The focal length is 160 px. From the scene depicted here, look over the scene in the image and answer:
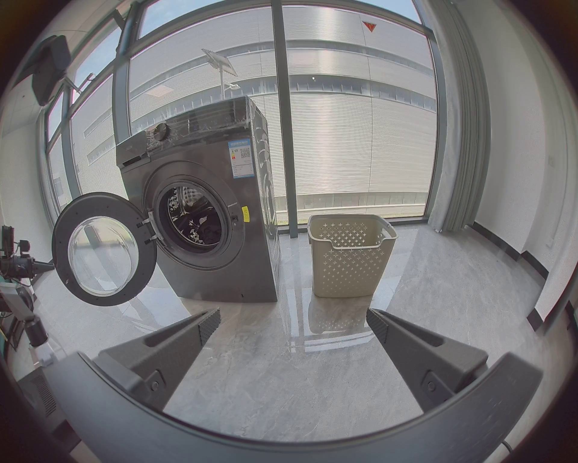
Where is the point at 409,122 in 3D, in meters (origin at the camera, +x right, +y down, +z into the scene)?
(1.013, -0.919, 0.950)

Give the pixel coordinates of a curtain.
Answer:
(463, 120)

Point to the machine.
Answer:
(205,199)

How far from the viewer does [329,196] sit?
1277mm

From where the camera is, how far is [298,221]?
135.9 cm

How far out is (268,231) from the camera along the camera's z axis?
1.976 ft

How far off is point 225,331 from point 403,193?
1752 millimetres

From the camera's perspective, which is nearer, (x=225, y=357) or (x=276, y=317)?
(x=225, y=357)

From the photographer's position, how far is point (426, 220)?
1348 millimetres

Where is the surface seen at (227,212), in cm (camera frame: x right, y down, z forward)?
(-21.4, -6.2, 51.4)

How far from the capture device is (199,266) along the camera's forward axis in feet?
2.060

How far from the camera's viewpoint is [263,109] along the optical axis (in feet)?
3.052

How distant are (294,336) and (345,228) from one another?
581mm

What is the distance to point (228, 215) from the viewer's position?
519mm

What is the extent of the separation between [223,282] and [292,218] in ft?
2.393

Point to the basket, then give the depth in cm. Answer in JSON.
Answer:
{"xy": [349, 254], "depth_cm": 59.5}

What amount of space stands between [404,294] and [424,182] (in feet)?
4.026

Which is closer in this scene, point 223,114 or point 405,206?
point 223,114

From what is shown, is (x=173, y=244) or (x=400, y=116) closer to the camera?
(x=173, y=244)

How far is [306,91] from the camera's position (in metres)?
0.854
